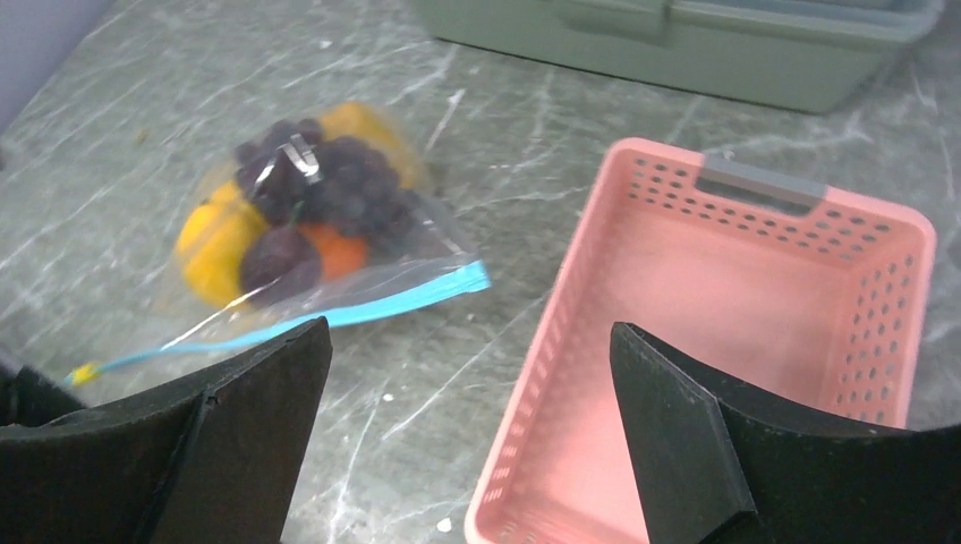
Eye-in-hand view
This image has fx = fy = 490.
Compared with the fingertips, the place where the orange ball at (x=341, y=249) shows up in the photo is higher.
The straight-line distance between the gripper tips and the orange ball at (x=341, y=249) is 25 cm.
